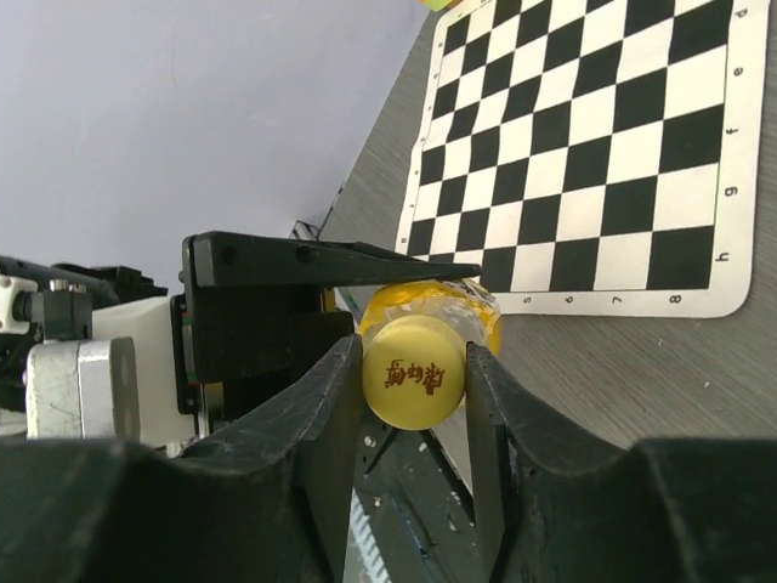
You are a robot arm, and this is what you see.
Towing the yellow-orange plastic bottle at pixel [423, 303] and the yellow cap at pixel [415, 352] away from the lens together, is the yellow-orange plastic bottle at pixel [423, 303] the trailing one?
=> No
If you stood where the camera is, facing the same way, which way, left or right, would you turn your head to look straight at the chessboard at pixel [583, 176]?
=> Right
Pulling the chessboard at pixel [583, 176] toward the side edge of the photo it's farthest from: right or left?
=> Left
